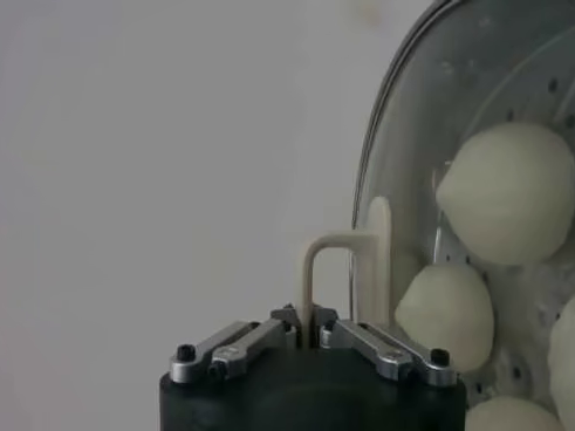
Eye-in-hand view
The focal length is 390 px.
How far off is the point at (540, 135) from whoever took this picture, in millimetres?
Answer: 193
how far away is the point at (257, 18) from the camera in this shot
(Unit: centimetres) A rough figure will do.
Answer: 51
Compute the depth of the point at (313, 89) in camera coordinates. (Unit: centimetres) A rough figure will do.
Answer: 52
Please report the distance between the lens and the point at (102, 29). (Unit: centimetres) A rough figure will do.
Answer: 48
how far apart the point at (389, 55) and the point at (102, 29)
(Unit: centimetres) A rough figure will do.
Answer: 37
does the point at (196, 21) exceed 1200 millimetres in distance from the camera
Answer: nope
